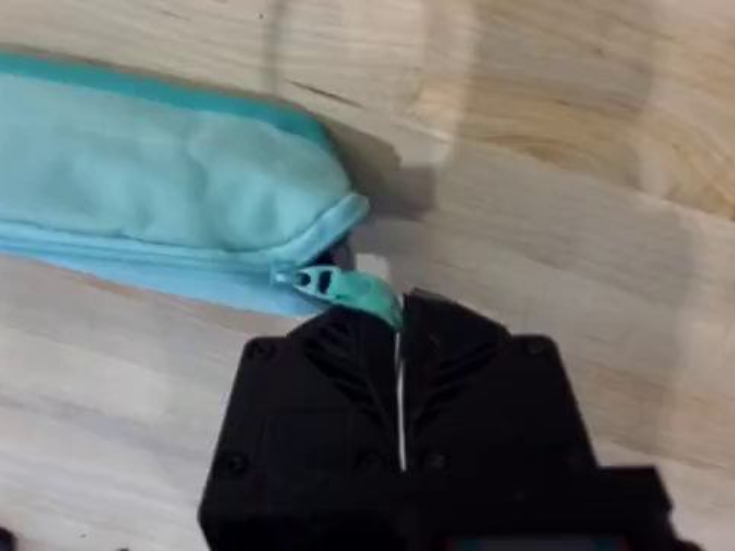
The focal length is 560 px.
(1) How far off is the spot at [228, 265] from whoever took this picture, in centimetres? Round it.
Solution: about 21 centimeters
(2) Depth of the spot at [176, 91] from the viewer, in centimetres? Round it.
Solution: about 24 centimeters
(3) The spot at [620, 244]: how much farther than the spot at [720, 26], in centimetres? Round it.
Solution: about 5 centimeters
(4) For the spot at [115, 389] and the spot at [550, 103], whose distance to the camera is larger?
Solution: the spot at [115, 389]
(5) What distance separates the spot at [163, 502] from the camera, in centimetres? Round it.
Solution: about 39 centimeters
